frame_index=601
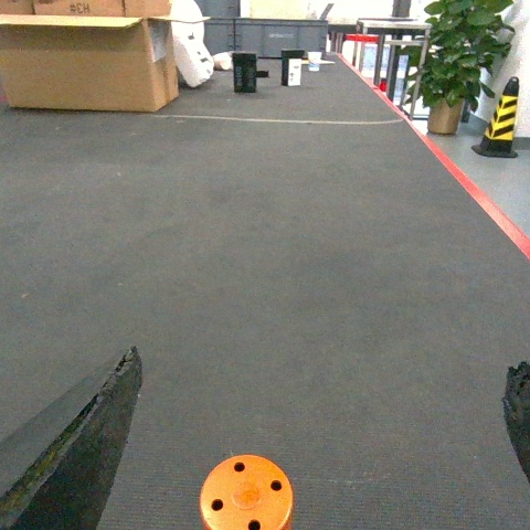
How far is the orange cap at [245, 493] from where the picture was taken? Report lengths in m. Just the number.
0.224

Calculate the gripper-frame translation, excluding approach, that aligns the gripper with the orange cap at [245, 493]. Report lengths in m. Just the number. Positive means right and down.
(-0.019, +0.139)

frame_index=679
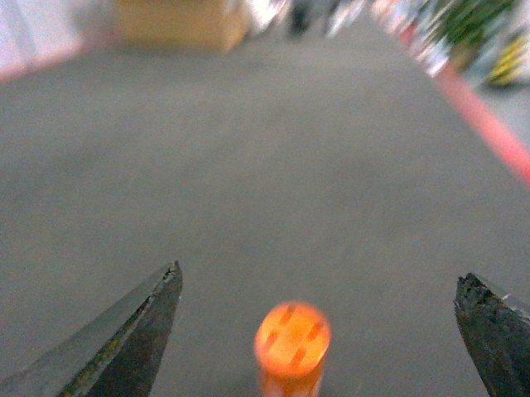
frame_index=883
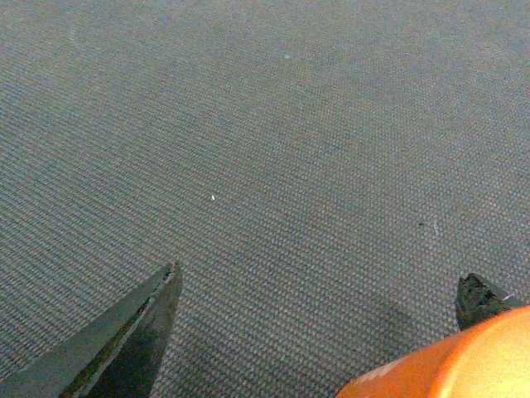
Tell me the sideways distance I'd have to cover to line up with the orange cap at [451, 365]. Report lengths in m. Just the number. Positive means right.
+0.020

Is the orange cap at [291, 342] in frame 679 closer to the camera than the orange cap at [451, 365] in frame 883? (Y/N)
N.

